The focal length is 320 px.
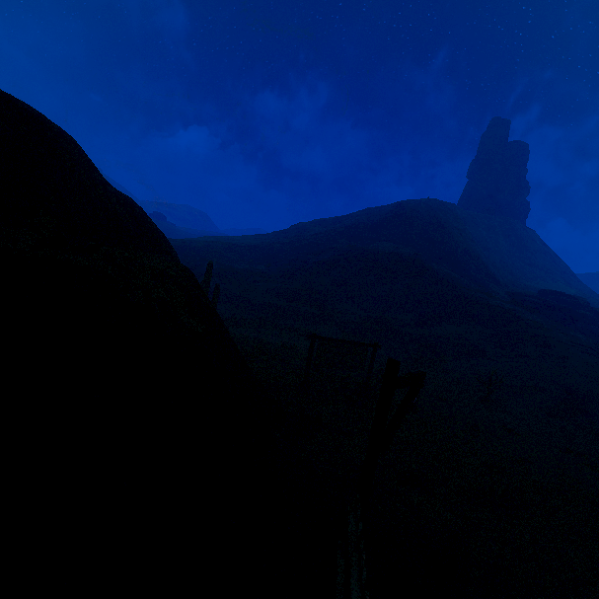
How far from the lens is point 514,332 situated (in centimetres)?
2781

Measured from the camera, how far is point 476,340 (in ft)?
87.5

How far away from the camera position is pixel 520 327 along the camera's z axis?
93.1 feet

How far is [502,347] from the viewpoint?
25937 mm

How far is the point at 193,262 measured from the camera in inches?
1609

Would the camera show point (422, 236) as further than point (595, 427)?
Yes

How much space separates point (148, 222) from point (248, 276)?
84.2ft

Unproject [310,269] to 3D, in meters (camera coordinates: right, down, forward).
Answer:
(1.25, -3.55, 37.68)

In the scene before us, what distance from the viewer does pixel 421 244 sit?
46507mm

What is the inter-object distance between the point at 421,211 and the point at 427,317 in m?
28.2

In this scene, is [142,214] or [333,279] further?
[333,279]

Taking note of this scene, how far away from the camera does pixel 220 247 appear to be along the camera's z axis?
4993 centimetres

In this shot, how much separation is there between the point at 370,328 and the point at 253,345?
13718 millimetres

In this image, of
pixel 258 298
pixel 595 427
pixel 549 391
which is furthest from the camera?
pixel 258 298

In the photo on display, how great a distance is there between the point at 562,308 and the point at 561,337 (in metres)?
12.6

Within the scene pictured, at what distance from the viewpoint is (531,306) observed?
33.8m

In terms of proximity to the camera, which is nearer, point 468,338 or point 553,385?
point 553,385

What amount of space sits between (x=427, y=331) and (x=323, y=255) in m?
18.1

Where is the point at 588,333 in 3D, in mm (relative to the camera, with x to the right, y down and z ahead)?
(32181, 3725, 35179)

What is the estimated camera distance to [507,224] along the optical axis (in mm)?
75004

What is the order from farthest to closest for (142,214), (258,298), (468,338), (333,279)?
(333,279) → (258,298) → (468,338) → (142,214)

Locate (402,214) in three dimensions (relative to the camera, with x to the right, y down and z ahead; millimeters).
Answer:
(16773, -13936, 51746)

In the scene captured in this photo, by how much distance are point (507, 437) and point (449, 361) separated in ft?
41.5
